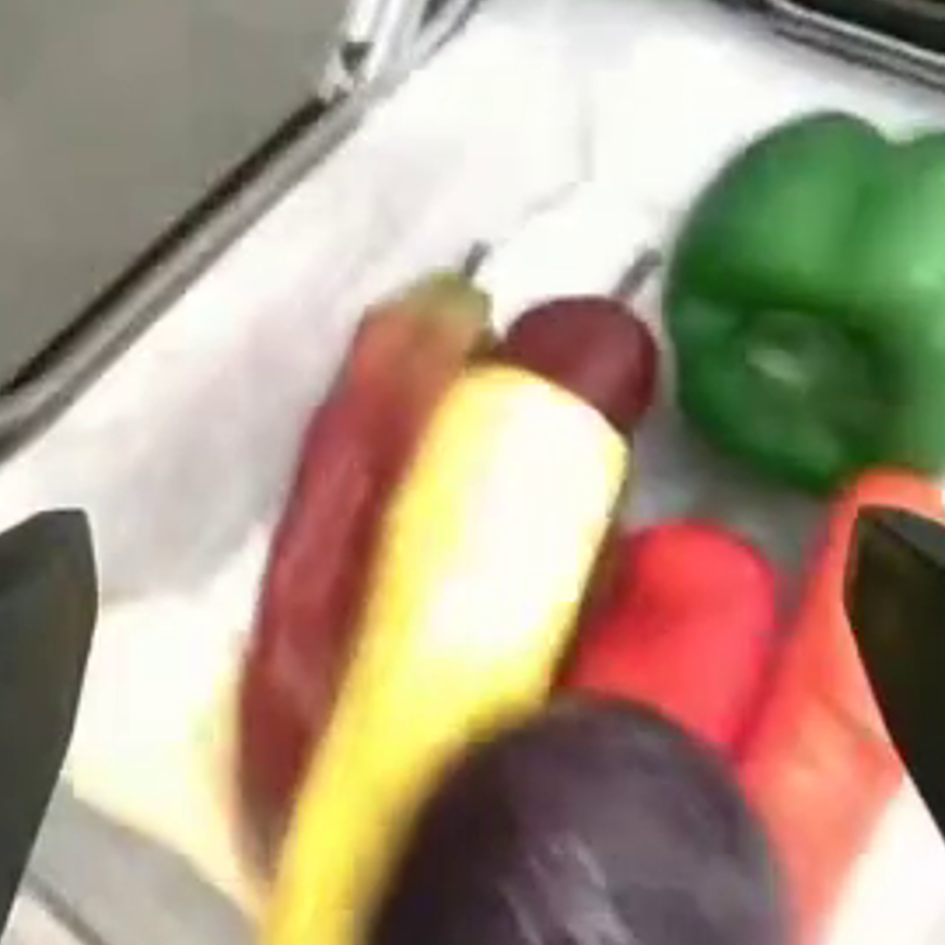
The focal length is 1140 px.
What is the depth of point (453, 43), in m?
0.374
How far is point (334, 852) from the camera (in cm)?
15.6
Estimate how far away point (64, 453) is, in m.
0.296
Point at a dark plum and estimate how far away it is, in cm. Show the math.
Pixel: (582, 852)
Endpoints: (411, 845), (768, 845)
Size in pixels = 768 − 411 = 357 px
Actual size ≈ 4.6 cm
Depth = focal length × actual size ÷ size in pixels = 1140 × 4.6 ÷ 357 = 14.7 cm
